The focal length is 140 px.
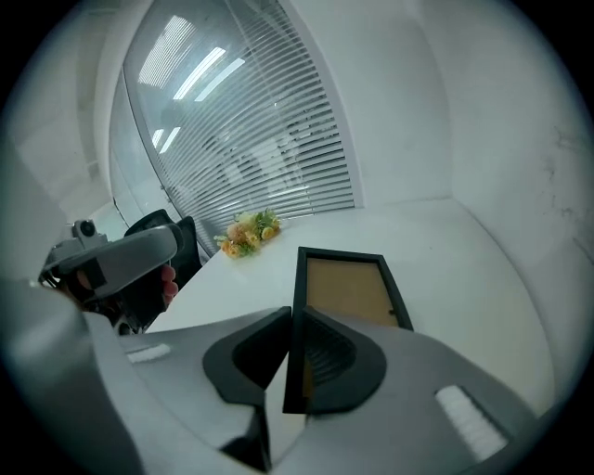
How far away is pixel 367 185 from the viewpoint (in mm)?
382

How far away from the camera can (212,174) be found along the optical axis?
22.24 inches

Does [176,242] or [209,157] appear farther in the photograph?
[209,157]

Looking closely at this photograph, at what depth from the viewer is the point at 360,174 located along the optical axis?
37.1cm

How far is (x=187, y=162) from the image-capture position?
56.3 centimetres

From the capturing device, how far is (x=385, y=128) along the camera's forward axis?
0.902ft

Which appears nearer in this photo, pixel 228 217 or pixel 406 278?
pixel 406 278

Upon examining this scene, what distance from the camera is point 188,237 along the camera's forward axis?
2.345 ft

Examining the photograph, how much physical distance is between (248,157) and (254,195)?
0.509 ft

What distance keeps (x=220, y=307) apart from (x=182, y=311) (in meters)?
0.150

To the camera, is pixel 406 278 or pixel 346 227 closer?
pixel 406 278

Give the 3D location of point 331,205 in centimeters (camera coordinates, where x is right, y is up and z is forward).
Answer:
(12.1, 10.9, 47.9)

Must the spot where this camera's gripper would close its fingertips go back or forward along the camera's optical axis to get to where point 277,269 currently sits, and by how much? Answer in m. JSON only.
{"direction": "forward", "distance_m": 0.211}

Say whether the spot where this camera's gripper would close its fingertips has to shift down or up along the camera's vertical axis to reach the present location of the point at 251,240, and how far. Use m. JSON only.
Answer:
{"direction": "up", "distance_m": 0.040}

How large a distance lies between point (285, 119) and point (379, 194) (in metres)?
0.367

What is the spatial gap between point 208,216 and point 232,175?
1.185 feet

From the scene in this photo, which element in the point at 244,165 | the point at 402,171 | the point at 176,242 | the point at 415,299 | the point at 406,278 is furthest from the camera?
the point at 244,165

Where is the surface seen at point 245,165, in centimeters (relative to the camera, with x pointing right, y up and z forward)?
(-20.0, 27.4, 49.1)

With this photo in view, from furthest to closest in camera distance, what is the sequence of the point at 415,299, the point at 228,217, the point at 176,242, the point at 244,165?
the point at 228,217
the point at 244,165
the point at 415,299
the point at 176,242

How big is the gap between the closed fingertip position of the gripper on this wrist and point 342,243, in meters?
0.237

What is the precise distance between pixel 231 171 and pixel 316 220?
40.9 centimetres

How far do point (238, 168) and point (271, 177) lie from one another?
149 mm

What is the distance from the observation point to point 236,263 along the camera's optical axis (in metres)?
0.400

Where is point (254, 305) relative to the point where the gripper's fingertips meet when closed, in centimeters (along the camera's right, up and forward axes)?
(-7.4, -8.0, 14.0)

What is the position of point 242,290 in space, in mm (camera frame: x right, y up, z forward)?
(-123, -122, 293)

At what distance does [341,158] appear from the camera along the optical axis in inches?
15.02

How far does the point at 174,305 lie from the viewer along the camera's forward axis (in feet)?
1.050
